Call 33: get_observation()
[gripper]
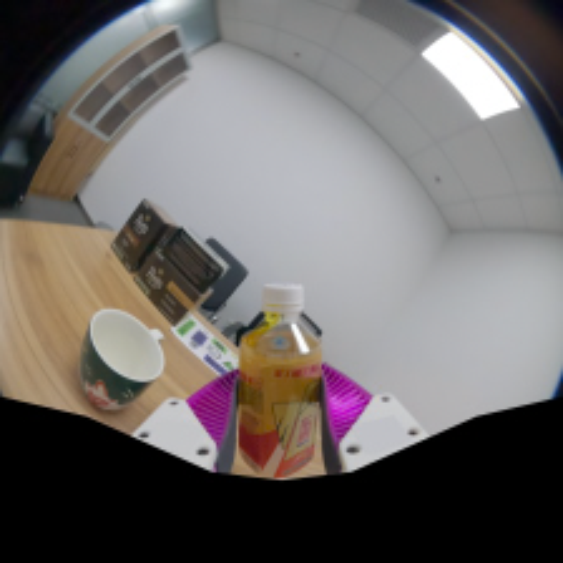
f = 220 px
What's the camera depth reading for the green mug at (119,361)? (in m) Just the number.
0.19

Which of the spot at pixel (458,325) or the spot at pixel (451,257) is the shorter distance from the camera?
spot at pixel (458,325)

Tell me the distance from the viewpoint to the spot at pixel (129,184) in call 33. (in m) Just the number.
1.39

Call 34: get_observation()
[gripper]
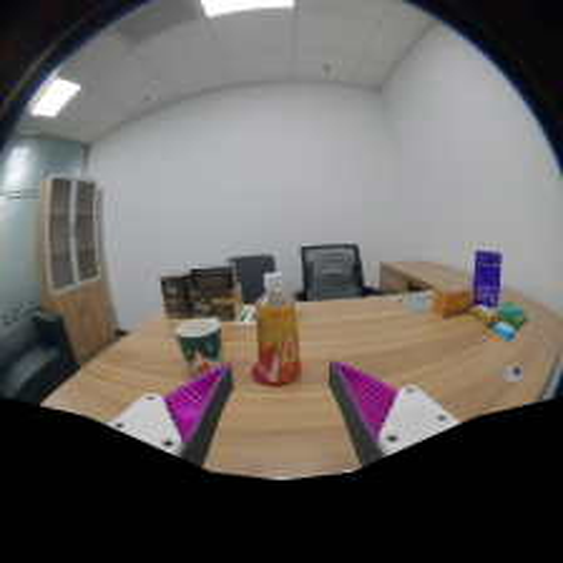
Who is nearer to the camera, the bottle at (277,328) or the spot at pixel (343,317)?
bottle at (277,328)

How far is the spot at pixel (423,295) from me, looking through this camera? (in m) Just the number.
0.74

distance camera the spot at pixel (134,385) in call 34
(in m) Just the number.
0.32

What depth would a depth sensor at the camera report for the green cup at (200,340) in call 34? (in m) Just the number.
0.35

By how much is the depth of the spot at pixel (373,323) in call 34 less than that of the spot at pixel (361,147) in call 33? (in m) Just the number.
1.08

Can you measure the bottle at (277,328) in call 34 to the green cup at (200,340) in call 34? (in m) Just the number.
0.14

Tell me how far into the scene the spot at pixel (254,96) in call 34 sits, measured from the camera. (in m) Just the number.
1.56

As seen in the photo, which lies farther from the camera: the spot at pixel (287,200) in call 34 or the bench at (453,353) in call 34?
spot at pixel (287,200) in call 34

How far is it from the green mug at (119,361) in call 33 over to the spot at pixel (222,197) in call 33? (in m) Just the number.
1.56

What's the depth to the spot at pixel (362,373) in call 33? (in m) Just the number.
1.70

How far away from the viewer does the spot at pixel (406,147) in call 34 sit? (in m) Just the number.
1.51

